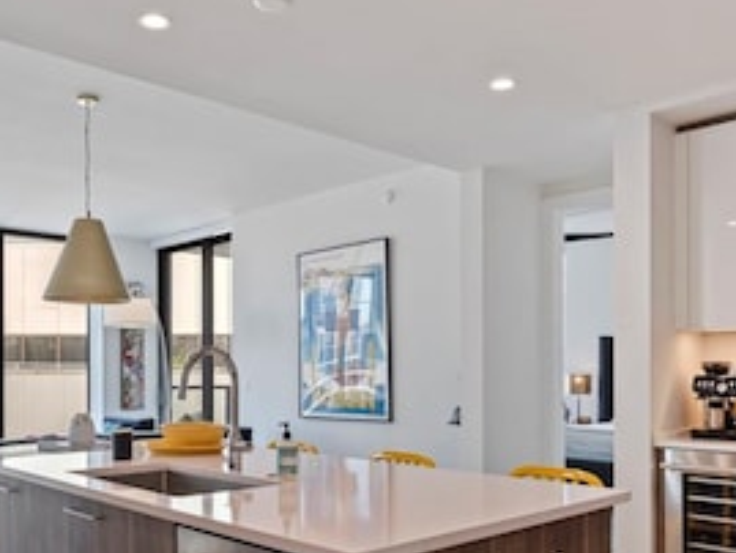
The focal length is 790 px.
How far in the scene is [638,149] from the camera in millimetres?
4198

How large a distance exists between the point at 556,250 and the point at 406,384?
145cm

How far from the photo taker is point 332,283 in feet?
21.3

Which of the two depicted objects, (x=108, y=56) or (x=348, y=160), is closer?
(x=108, y=56)

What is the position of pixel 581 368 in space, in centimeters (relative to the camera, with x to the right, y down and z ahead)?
(235, 105, 886)

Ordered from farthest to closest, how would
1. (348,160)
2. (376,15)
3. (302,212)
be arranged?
(302,212)
(348,160)
(376,15)

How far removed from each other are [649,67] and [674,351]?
1.43m

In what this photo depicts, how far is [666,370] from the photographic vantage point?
409 centimetres

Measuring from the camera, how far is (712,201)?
13.7 feet

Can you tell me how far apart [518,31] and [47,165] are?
12.5 feet

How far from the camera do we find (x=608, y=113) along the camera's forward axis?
14.1 ft

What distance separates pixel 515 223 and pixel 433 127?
4.40 ft

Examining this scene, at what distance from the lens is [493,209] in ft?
17.9

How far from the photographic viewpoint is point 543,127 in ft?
14.9

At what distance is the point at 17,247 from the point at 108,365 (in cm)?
156

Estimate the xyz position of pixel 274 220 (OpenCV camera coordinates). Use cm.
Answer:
(-84, -47, 707)

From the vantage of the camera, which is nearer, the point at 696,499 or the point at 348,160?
the point at 696,499

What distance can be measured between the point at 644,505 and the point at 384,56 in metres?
2.48

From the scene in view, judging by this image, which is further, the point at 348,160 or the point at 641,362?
the point at 348,160

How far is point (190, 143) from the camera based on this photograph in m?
5.33

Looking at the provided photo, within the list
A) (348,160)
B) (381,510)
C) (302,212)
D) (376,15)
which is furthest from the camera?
(302,212)

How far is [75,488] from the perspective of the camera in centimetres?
231

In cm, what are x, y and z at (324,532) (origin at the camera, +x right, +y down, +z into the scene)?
(-9, 54, 161)
